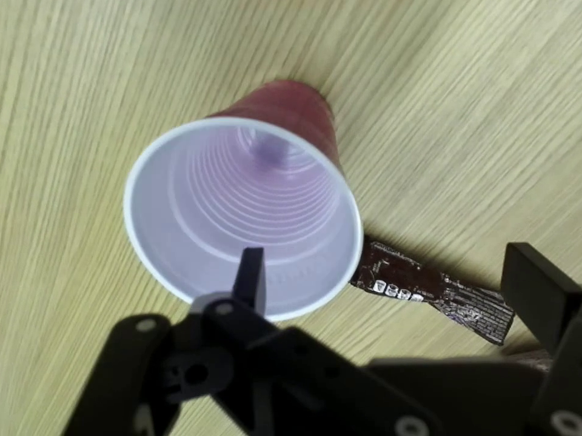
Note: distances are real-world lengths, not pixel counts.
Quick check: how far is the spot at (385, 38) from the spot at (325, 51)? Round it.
Approx. 3 centimeters
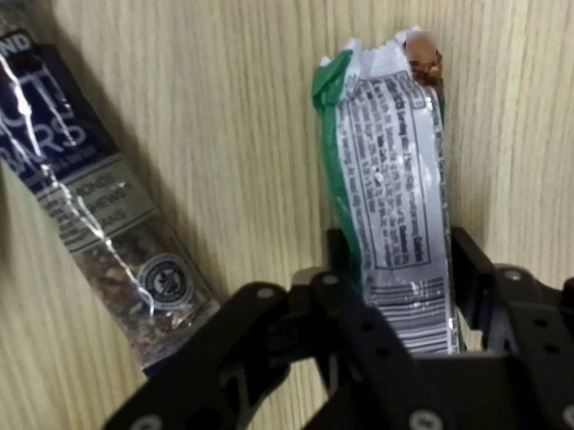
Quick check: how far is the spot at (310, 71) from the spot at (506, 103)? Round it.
Approx. 7 centimeters
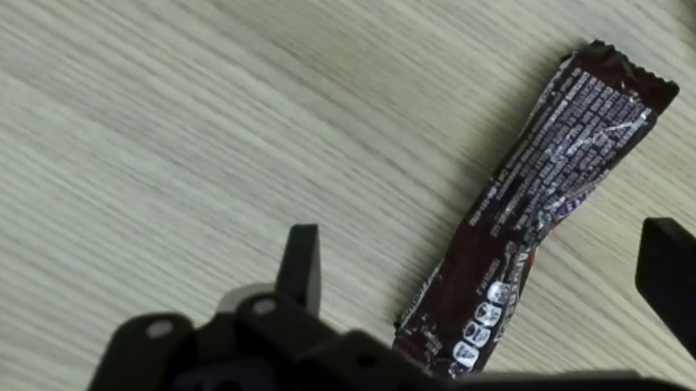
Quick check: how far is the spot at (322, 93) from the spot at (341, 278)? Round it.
Approx. 7 centimeters
